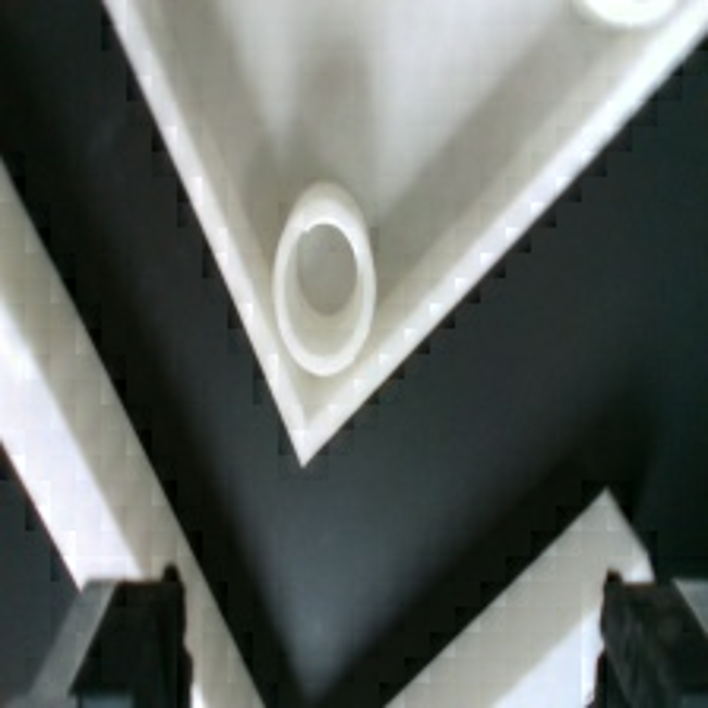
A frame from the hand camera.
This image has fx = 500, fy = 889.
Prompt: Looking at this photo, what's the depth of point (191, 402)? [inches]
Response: 7.5 in

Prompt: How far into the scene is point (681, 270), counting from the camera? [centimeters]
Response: 19.1 cm

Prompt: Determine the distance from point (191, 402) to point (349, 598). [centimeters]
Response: 7.8 cm

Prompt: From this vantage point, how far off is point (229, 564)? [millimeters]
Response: 203 mm

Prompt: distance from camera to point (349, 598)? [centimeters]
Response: 20.9 cm

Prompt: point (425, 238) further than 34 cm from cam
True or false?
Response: false

